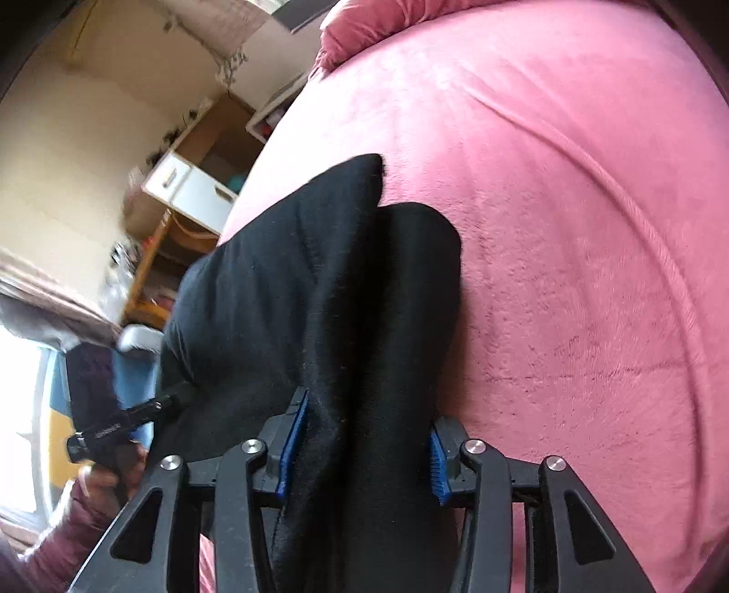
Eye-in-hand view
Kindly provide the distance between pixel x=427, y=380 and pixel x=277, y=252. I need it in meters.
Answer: 0.094 m.
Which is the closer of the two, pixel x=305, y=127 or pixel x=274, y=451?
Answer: Pixel x=274, y=451.
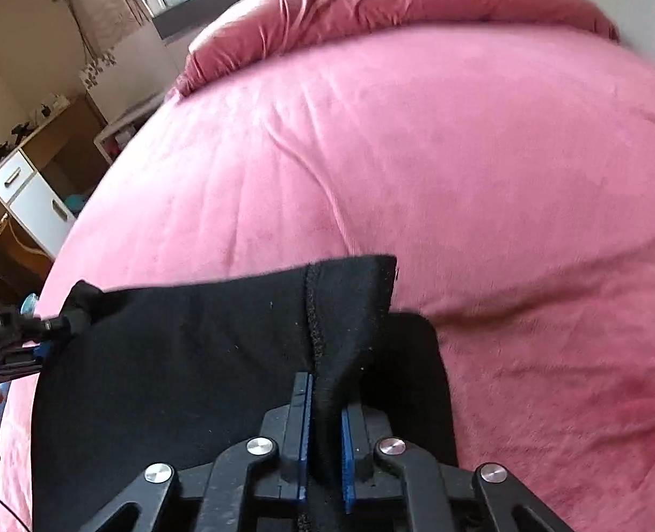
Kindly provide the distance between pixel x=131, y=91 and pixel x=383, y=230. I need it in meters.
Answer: 1.948 m.
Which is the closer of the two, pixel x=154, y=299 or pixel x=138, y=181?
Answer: Pixel x=154, y=299.
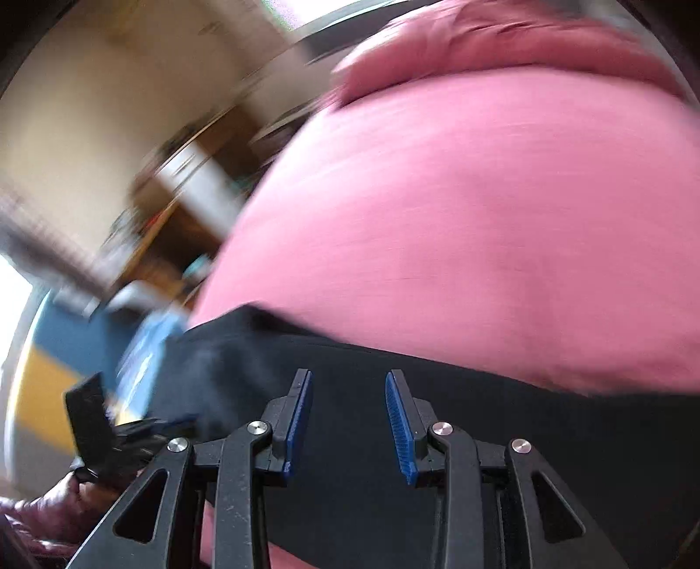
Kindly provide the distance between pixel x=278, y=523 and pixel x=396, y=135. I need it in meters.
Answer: 0.649 m.
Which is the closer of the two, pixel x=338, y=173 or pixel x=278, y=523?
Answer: Pixel x=278, y=523.
